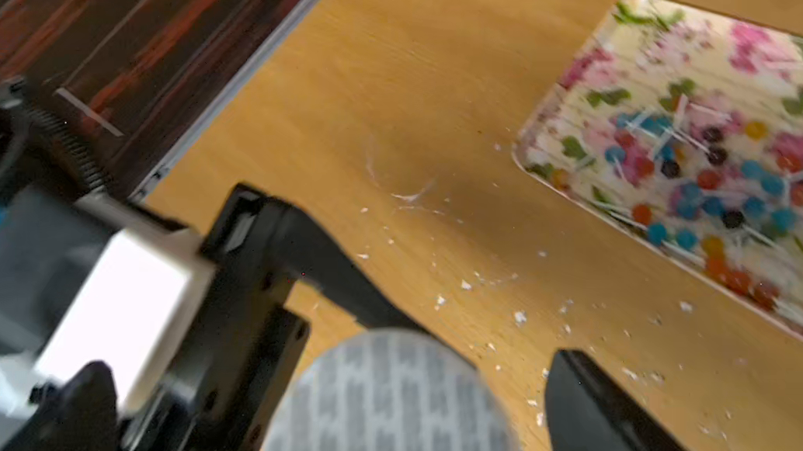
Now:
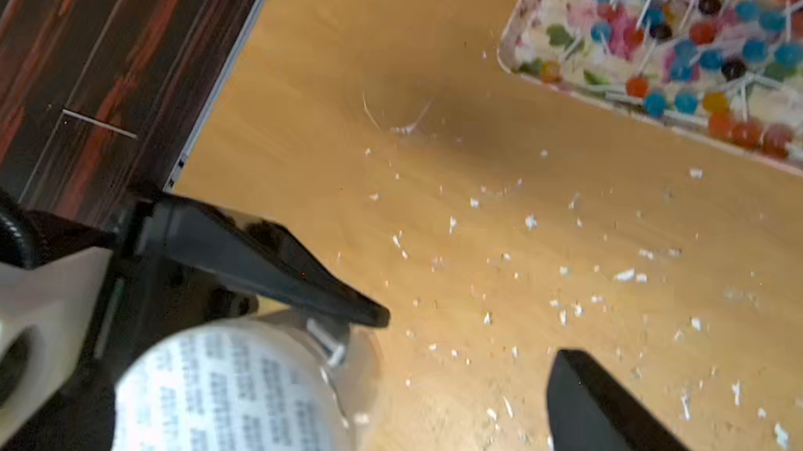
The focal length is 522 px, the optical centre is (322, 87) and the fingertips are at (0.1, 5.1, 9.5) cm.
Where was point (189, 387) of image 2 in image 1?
[378, 387]
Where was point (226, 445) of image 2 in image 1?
out of view
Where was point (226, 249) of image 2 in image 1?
[326, 260]
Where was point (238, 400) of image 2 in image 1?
[429, 414]
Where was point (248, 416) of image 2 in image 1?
[437, 431]
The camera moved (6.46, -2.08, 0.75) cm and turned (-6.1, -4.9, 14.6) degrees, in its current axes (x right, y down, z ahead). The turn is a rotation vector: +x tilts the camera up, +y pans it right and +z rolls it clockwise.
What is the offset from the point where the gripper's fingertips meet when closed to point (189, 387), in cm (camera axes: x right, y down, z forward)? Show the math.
Same point in image 1: (378, 387)
Lens distortion: small
Corrected for the turn = (378, 387) rotated by (6.1, 4.9, -14.6) degrees = (484, 294)
Parallax in x = 484 − 189 = 295 px
Pixels from centre = 484 − 322 = 162 px
Depth = (focal length × move right − pixels from centre × move ahead) / parallax = (522 × 6.46 − 162 × 0.75) / 295 = (3372.12 − 121.5) / 295 = 3250.62 / 295 = 11.0 cm
Right of the camera ≈ -2.8 cm
Down from the camera ≈ 5.9 cm
From the fingertips = (right, down, depth) − fingertips = (-2.8, 5.9, 11.0) − (0.1, 5.1, 9.5) = (-2.9, 0.8, 1.5) cm
Between the fingers? maybe
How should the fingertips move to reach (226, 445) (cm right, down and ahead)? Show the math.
Same point in image 1: out of view, so can't triangulate
Depth ≈ 10.5 cm
Right of the camera ≈ -1.9 cm
Down from the camera ≈ 6.7 cm
From the fingertips = (right, down, depth) − fingertips = (-1.9, 6.7, 10.5) − (0.1, 5.1, 9.5) = (-2.0, 1.6, 1.0) cm
Between the fingers? no
